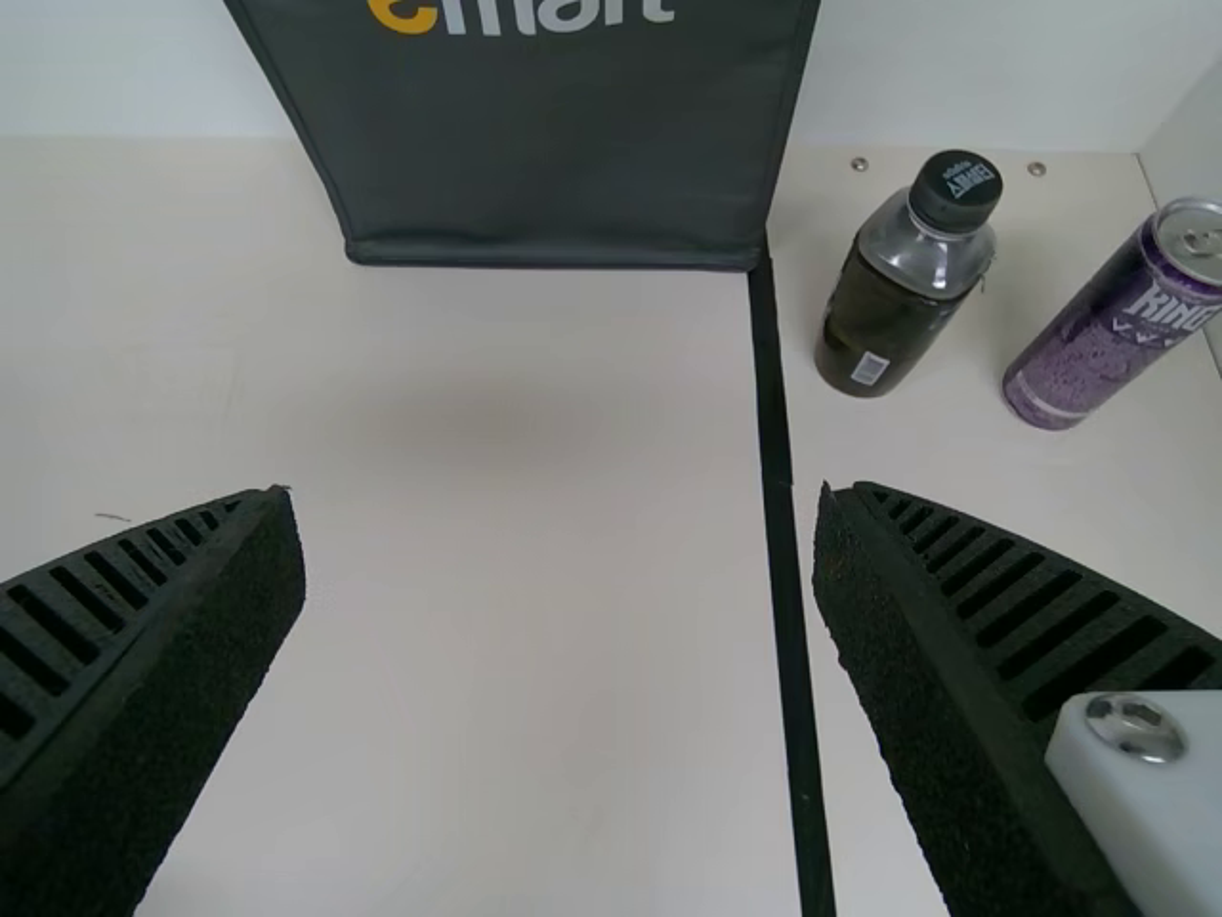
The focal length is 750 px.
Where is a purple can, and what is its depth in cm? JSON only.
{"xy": [1117, 335], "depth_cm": 40.1}
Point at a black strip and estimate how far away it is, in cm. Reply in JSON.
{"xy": [781, 537], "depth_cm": 45.8}
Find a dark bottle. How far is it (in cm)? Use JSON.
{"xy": [907, 287], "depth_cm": 39.4}
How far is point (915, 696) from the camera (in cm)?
8.1
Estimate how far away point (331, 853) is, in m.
0.381
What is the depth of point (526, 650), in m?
0.426
